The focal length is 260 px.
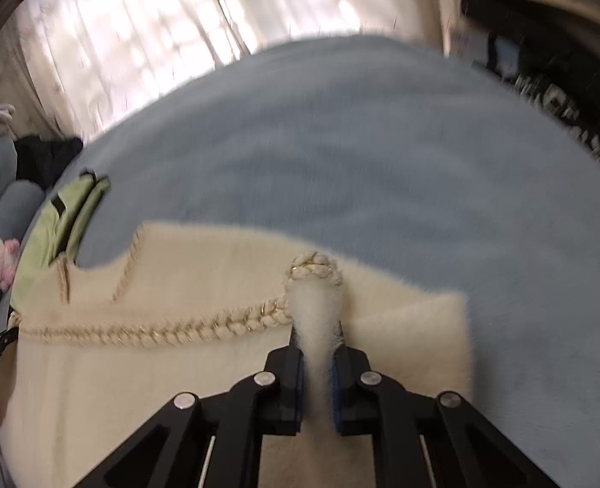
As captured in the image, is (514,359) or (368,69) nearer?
(514,359)

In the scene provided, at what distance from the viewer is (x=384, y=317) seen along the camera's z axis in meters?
0.126

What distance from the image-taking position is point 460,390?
0.307ft

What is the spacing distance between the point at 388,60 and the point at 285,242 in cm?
47.8

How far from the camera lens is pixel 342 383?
7.7 centimetres

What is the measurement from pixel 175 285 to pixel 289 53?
2.328 ft

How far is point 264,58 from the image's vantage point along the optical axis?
2.102 feet

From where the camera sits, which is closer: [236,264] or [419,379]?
[419,379]

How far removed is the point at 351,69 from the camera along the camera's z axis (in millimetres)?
401

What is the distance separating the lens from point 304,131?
28.7cm

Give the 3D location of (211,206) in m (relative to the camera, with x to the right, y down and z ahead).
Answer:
(-0.087, -0.037, 0.246)

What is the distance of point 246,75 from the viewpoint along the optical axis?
545 millimetres

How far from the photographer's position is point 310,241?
186mm

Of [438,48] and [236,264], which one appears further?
[438,48]

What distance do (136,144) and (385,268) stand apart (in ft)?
1.883

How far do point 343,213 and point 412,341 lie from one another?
0.360 ft

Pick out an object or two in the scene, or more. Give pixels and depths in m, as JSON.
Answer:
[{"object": "wide blue bedspread", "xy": [400, 171], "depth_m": 0.208}]

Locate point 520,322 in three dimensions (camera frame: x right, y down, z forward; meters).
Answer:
(0.126, 0.043, 0.106)
